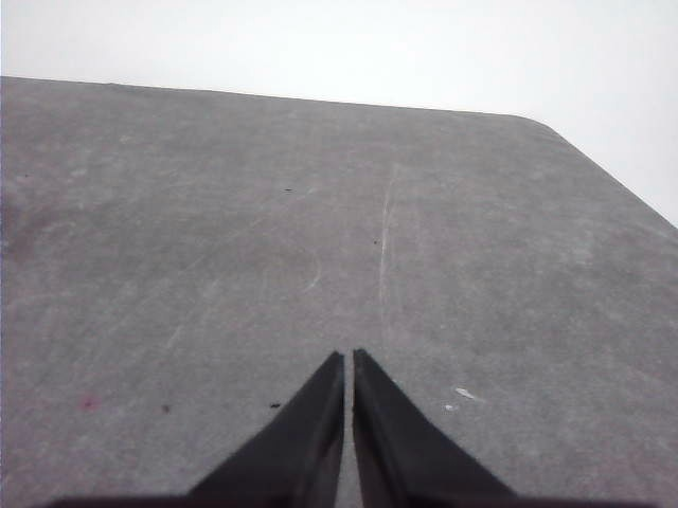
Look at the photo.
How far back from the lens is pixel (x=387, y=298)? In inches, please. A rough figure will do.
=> 13 inches
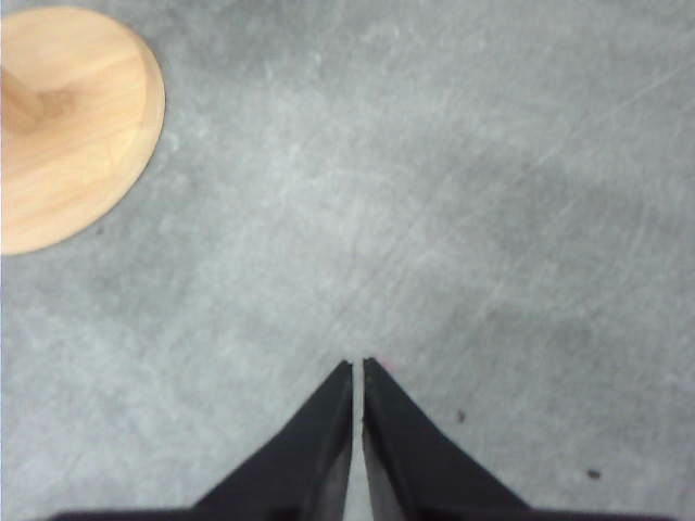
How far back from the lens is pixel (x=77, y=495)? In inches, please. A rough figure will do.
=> 8 inches
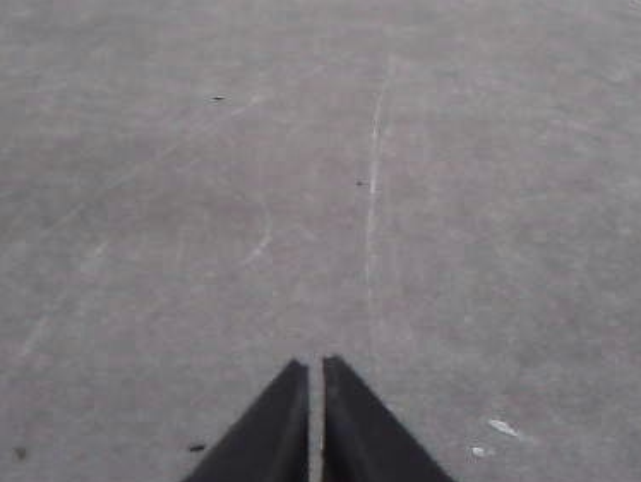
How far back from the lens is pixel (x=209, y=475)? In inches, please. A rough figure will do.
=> 3 inches
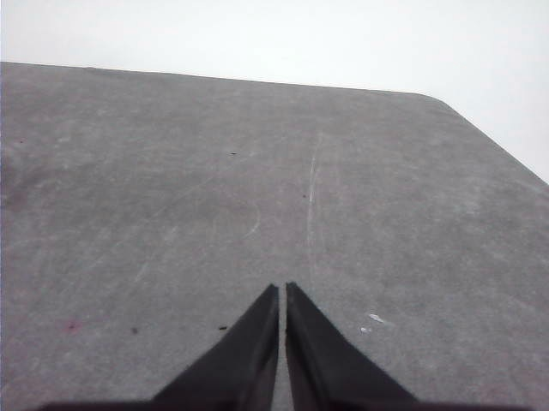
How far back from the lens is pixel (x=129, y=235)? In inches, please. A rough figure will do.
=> 12 inches
